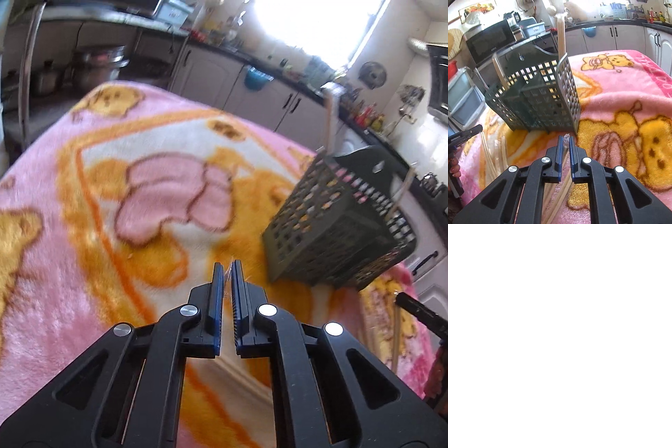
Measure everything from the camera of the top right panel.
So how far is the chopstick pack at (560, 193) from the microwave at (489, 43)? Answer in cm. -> 98.7 cm
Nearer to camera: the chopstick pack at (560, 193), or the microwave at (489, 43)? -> the chopstick pack
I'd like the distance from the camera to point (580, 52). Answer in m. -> 1.346 m
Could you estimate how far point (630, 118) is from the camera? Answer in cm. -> 16.5 cm
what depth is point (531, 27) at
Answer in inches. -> 38.0 in
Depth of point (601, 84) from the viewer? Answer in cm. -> 26.4 cm
